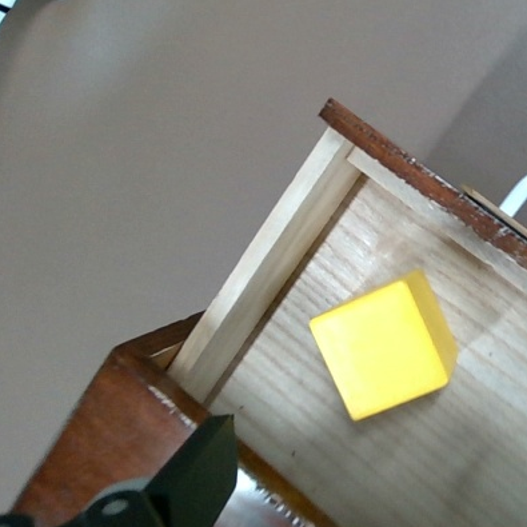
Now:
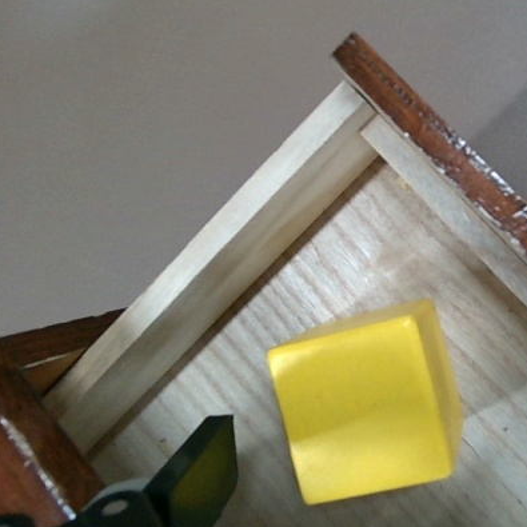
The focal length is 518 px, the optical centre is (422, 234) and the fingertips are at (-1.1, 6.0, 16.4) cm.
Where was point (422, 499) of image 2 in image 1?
[438, 416]
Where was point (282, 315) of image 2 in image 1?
[313, 299]
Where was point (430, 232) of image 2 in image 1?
[411, 220]
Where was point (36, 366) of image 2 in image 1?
[158, 354]
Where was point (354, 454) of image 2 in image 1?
[379, 383]
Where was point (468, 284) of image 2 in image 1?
[446, 253]
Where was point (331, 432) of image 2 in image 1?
[362, 372]
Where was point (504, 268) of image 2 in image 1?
[462, 237]
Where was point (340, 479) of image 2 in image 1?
[373, 400]
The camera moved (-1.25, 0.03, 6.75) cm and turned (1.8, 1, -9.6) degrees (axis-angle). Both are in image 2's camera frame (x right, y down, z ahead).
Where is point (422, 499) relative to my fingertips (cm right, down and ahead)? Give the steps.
Match in image 1: (438, 416)
Lens distortion: small
With the camera's turn undone = (438, 416) rotated by (-1.8, -1, 9.6) degrees = (397, 434)
Disparity in y = 434 - 499 = -65 px
Pixels from centre = 434 - 234 = 200 px
Depth = (focal length × move down - pixels from centre × move ahead) / disparity = (518 × 0.03 - 200 × 6.75) / (-65) = (15.54 - 1350) / (-65) = -1334.46 / (-65) = 20.5 cm
Right of the camera = (x - centre x) × depth / focal length = (422 - 422) × 20.5 / 518 = 0.0 cm
Down from the camera = (y - centre y) × depth / focal length = (499 - 234) × 20.5 / 518 = 10.5 cm
From the fingertips = (right, down, depth) - fingertips = (0.0, 10.5, 20.5) - (-1.1, 6.0, 16.4) = (1.1, 4.5, 4.1) cm
Between the fingers? no
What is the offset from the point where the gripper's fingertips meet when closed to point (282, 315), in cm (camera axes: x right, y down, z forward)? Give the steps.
Match in image 1: (313, 299)
Lens distortion: small
With the camera's turn undone = (313, 299) rotated by (-1.8, -1, 9.6) degrees = (292, 296)
Disparity in y = 296 - 315 = -19 px
Pixels from centre = 296 - 234 = 62 px
Depth = (focal length × move down - pixels from centre × move ahead) / disparity = (518 × 0.03 - 62 × 6.75) / (-19) = (15.54 - 418.5) / (-19) = -402.96 / (-19) = 21.2 cm
Right of the camera = (x - centre x) × depth / focal length = (282 - 422) × 21.2 / 518 = -5.7 cm
Down from the camera = (y - centre y) × depth / focal length = (315 - 234) × 21.2 / 518 = 3.3 cm
From the fingertips = (right, down, depth) - fingertips = (-5.7, 3.3, 21.2) - (-1.1, 6.0, 16.4) = (-4.6, -2.7, 4.8) cm
Between the fingers? no
